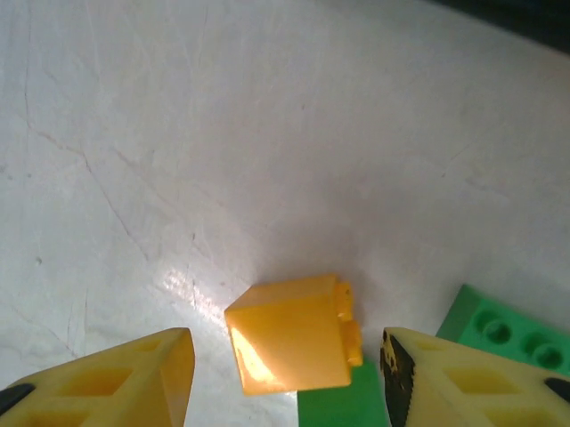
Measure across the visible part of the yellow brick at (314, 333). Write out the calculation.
Actual size ≈ 4.7 cm
Edges: (233, 345), (359, 327)
Size in the image = √((359 − 233)² + (345 − 327)²) = 127 px
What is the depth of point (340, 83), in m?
0.139
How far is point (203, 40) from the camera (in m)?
0.151
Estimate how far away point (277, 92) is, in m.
0.145
